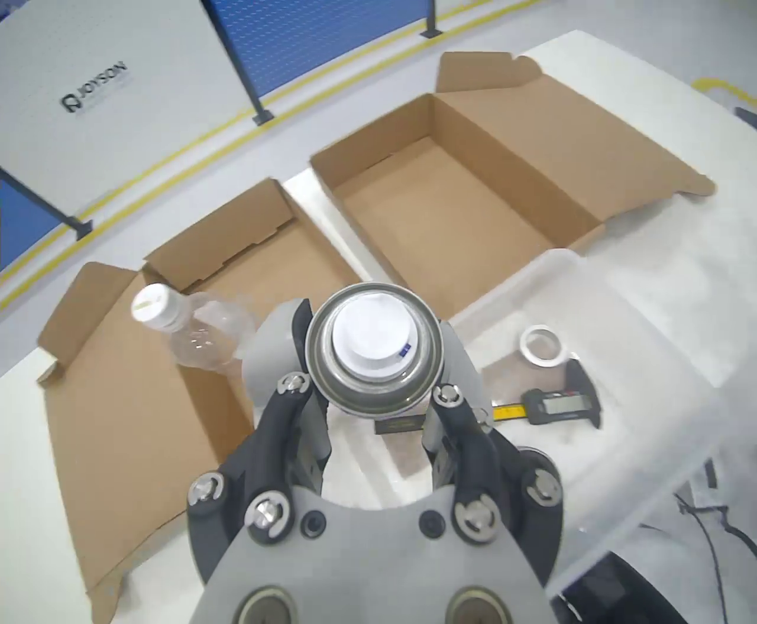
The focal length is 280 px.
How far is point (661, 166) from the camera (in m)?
0.373
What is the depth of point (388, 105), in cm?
179.5
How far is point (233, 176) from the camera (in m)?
1.769
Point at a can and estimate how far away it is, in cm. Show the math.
Pixel: (374, 345)
Endpoints: (305, 351), (443, 351)
Size in the image = 443 - 305 = 138 px
Actual size ≈ 4.9 cm
Distance = focal length · actual size / size in the image = 280 · 4.9 / 138 = 9.9 cm
